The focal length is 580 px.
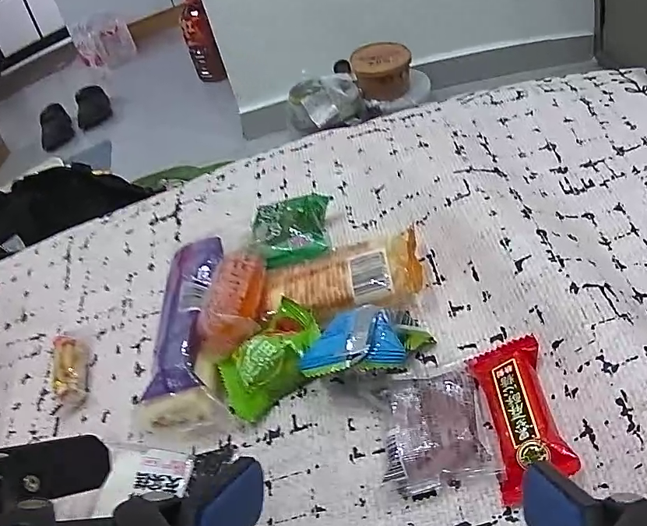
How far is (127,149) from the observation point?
63.27 inches

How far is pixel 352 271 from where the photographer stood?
11.46 inches

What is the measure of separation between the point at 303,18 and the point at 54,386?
1.167m

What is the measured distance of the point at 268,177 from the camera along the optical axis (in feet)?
1.387

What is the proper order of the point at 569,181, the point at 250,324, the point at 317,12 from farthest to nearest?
the point at 317,12 > the point at 569,181 > the point at 250,324

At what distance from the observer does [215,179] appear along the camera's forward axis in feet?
1.467

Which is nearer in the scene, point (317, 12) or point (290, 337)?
point (290, 337)

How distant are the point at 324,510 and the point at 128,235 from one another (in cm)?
26.7

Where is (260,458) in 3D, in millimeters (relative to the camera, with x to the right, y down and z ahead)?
(-31, 91, 264)

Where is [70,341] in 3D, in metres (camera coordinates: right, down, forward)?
(-0.164, 0.046, 0.349)

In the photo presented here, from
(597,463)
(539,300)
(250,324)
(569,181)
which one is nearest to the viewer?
(597,463)

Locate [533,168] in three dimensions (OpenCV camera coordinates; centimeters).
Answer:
(12.8, -6.0, 34.1)

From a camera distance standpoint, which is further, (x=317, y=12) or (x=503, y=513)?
(x=317, y=12)

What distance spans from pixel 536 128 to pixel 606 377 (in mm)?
204

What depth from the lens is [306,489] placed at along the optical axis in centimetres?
24.4

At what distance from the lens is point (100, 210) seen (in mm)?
1121

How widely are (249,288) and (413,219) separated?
10.5 cm

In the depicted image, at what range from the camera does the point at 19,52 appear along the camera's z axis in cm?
275.9

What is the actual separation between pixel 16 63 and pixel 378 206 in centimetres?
316.9

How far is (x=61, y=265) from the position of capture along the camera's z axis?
0.429m

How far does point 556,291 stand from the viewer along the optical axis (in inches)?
9.98

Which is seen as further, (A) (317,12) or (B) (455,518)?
(A) (317,12)

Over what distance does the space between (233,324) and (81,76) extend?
2.375 meters
